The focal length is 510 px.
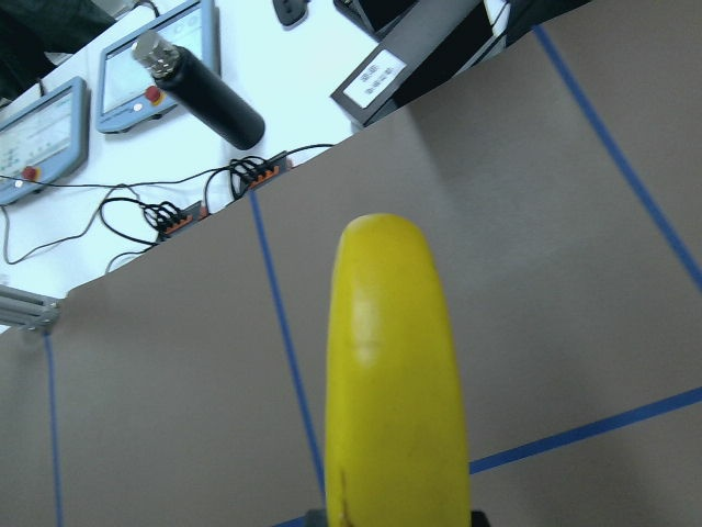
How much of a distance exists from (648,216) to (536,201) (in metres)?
0.099

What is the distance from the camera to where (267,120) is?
84.9 cm

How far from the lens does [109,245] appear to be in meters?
0.939

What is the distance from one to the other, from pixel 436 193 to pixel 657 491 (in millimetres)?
337

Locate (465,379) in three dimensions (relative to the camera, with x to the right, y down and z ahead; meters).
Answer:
(0.110, 0.113, 0.489)

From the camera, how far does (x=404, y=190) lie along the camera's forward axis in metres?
0.576

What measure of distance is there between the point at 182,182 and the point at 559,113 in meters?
0.638

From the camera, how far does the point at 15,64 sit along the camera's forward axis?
1414mm

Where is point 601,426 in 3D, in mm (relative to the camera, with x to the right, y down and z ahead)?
(212, 140, 428)

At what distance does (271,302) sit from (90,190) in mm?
613

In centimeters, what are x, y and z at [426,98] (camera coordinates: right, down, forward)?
(8.8, -19.3, 59.9)

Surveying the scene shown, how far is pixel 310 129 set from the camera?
80.0cm

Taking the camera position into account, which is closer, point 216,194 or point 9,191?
point 216,194

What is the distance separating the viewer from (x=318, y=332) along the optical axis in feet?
1.877

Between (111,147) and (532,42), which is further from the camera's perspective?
(111,147)

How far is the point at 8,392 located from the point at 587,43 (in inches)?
36.31

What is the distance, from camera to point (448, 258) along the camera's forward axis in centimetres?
53.1

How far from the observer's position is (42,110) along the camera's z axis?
112.2cm

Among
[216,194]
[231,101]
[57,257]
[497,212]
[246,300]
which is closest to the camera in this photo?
[497,212]

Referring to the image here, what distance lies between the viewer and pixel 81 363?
72.2 centimetres

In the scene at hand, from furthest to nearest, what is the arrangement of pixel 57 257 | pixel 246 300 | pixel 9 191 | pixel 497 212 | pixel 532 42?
1. pixel 9 191
2. pixel 57 257
3. pixel 246 300
4. pixel 532 42
5. pixel 497 212

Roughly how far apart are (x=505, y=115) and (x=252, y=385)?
41.5 cm
